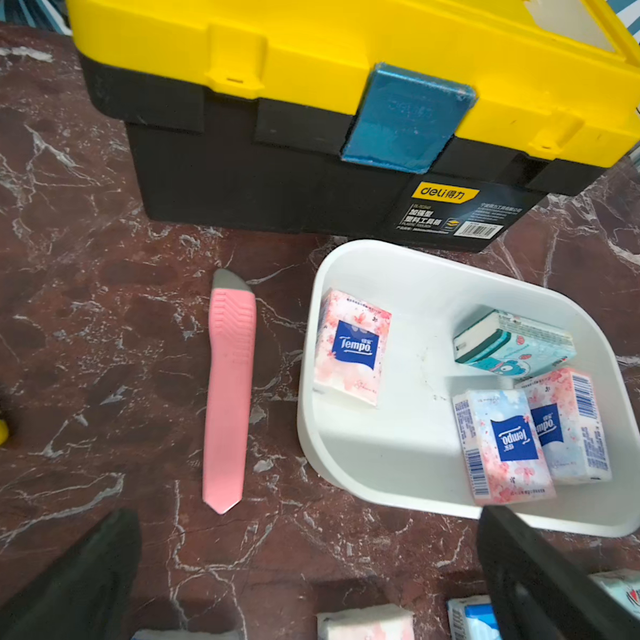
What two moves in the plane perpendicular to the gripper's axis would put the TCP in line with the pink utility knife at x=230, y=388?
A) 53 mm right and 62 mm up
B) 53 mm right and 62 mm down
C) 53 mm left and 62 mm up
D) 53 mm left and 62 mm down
D)
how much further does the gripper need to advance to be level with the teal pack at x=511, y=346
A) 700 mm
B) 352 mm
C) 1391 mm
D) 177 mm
D)
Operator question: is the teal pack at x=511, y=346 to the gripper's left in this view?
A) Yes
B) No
B)
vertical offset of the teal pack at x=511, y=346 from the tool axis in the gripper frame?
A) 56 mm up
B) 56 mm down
B)
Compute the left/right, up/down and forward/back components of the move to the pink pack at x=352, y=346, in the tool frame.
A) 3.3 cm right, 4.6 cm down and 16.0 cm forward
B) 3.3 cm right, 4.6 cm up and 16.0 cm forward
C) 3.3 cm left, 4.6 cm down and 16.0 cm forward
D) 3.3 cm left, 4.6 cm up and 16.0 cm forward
A)
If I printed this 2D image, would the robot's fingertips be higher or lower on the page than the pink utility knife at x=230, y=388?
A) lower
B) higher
A)
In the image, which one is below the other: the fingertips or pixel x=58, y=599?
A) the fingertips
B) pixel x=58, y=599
B)
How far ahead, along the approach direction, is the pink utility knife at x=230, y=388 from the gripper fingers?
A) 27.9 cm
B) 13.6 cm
B)
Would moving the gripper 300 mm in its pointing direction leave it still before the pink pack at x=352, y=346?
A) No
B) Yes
A)
